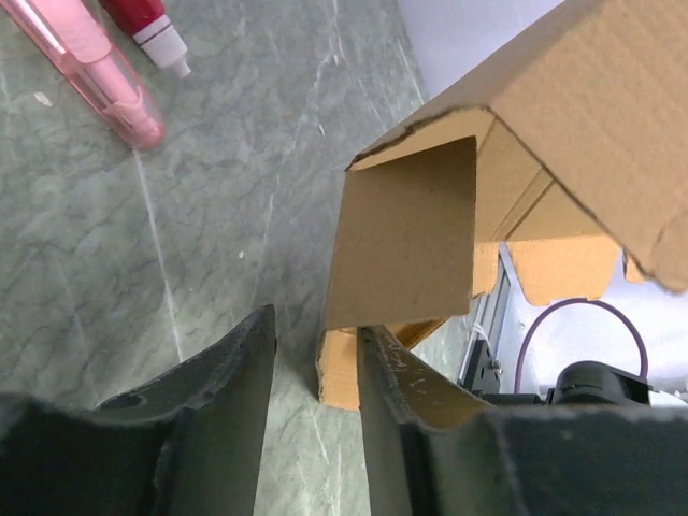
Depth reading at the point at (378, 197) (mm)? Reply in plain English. The point at (378, 197) sits 142 mm from the camera.
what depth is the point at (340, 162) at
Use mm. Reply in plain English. The camera is separated from the point at (340, 162) by 339 mm.
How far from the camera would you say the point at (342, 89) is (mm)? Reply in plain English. The distance between the lens and the point at (342, 89) is 360 mm.
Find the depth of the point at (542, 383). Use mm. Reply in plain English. From where the picture was taken, the point at (542, 383) is about 763 mm away.
